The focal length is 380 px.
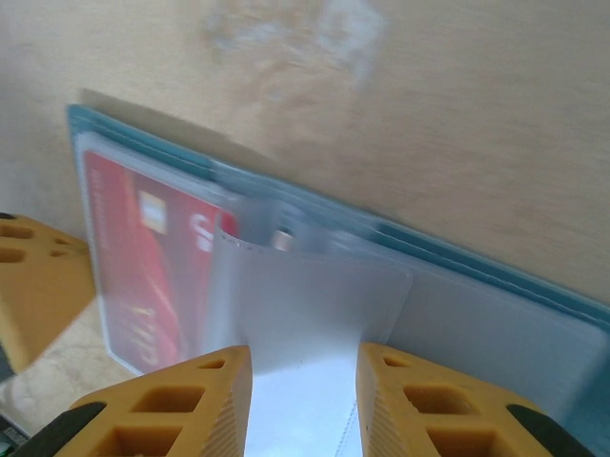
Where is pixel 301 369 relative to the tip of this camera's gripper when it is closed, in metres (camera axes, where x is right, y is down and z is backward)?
(-0.001, 0.004, -0.005)

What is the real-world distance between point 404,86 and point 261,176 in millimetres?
40

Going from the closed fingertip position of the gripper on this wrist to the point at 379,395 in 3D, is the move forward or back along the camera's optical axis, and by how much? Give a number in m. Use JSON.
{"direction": "back", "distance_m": 0.025}

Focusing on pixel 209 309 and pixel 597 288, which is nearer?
pixel 597 288

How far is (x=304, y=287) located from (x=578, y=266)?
5.4cm

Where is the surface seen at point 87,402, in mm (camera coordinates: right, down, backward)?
(-38, 31, -65)

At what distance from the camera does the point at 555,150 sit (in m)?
0.062

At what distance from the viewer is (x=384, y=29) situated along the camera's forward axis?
0.068 m

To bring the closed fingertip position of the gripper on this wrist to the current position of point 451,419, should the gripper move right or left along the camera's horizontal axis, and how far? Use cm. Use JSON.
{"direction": "right", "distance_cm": 2.3}

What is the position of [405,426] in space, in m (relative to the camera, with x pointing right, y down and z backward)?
(0.016, 0.031, -0.058)

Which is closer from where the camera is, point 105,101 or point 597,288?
point 597,288

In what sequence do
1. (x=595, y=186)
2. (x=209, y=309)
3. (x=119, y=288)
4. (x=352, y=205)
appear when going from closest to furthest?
(x=595, y=186) → (x=352, y=205) → (x=209, y=309) → (x=119, y=288)

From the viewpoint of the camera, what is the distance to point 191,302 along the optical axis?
0.109 meters

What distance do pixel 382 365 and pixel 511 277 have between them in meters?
0.031

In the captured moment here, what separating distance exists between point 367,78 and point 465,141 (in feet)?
0.073

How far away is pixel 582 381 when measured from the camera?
0.071 meters

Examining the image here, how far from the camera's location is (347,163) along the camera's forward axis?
3.21 inches

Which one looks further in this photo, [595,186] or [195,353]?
[195,353]

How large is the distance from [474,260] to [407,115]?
32 mm

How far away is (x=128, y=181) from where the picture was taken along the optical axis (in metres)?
0.101

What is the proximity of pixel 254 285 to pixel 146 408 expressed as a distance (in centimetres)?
3.5

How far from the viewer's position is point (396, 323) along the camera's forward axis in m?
0.086

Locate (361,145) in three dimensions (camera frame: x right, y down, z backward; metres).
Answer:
(0.012, -0.017, -0.078)

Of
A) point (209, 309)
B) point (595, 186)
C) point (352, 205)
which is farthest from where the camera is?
point (209, 309)

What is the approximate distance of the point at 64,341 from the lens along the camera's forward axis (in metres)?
0.202

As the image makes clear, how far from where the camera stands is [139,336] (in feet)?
0.435

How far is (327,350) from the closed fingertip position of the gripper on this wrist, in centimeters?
0.6
